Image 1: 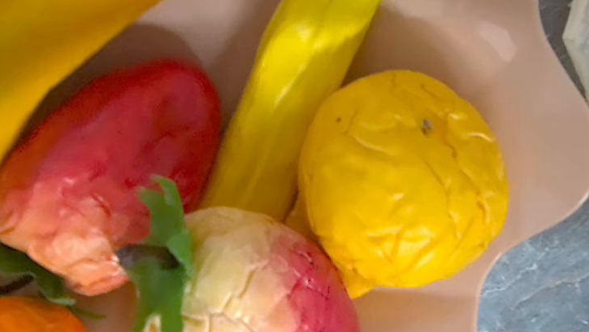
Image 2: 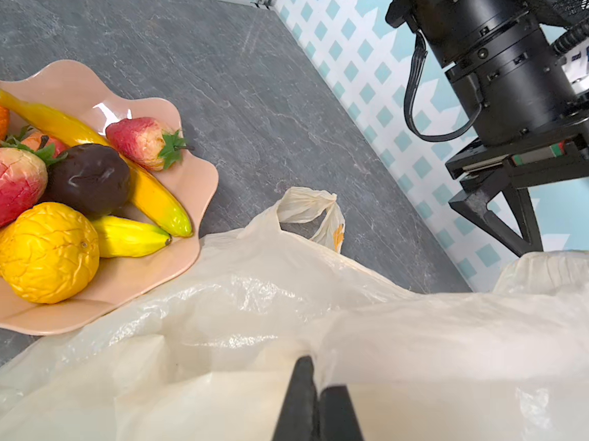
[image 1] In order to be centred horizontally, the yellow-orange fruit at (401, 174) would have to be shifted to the left.
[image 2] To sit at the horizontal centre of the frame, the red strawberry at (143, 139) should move right.
